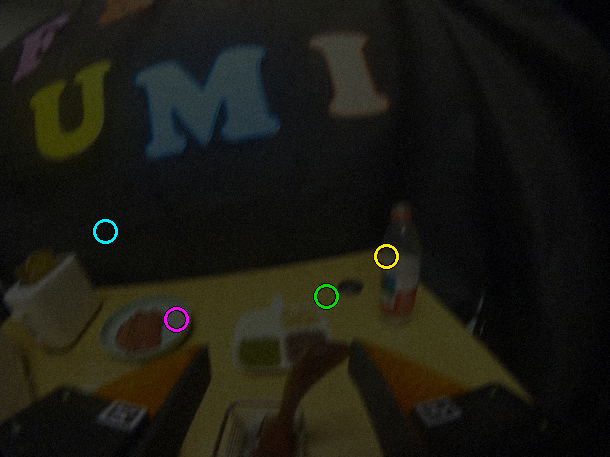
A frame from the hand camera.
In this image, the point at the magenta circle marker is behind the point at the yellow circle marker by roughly 3.1 inches.
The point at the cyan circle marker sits 24.8 inches from the camera.
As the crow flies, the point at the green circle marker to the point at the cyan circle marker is 25.5 inches.
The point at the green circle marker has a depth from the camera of 21.3 inches.
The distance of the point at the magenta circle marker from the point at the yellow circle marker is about 16.4 inches.
